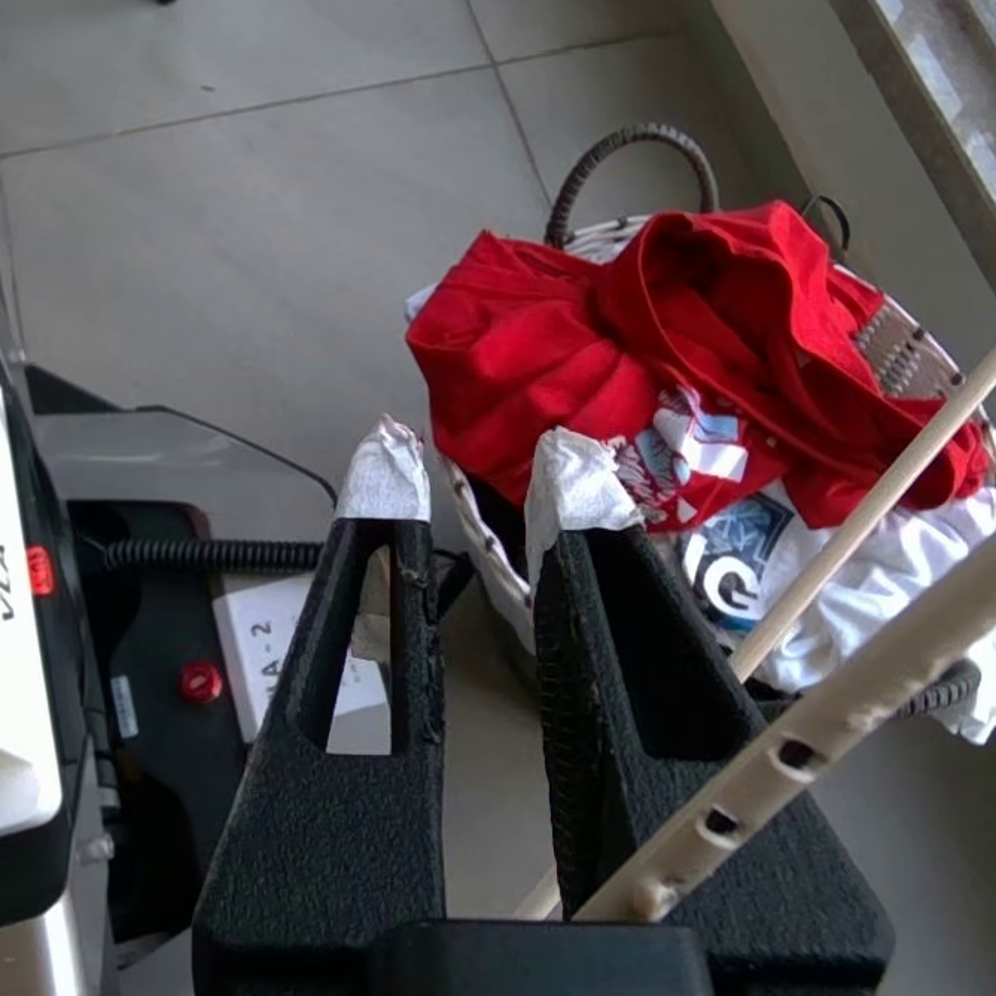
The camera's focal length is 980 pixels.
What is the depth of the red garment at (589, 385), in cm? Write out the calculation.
Physical size ≈ 26.8 cm
Endpoints: (432, 401), (862, 358)
Apparent size = √((862 - 432)² + (401 - 358)²) = 432 px
Depth = focal length · physical size / apparent size = 980 · 26.8 / 432 = 60.8 cm
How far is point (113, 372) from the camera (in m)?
1.039
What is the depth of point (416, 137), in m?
1.156
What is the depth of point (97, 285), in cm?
107.8
